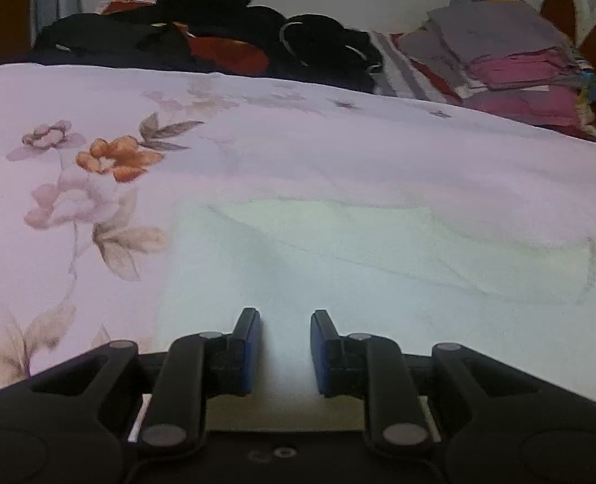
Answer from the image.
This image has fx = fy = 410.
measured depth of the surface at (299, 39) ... 1.004 m
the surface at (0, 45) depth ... 1.425 m
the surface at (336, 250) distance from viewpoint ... 0.219 m
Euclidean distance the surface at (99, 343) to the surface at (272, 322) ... 0.078 m
